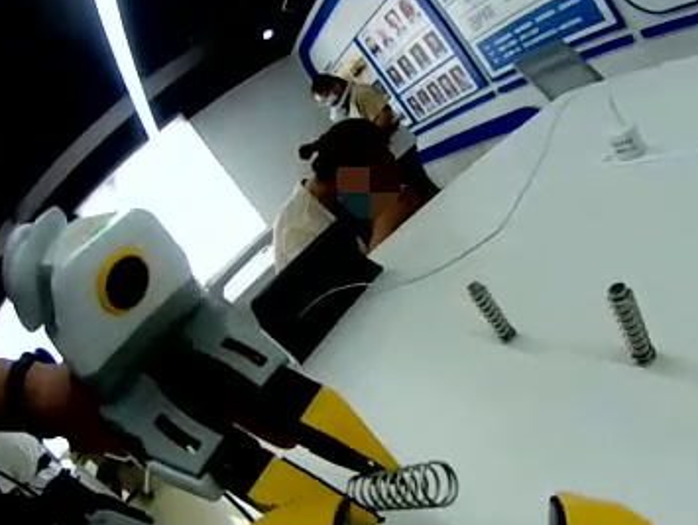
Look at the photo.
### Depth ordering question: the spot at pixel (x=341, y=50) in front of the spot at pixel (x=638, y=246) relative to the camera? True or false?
False.

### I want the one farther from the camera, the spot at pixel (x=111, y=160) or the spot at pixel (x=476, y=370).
spot at pixel (x=111, y=160)

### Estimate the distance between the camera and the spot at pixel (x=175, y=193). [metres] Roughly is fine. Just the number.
4.2

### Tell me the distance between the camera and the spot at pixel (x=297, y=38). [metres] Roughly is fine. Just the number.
4.4

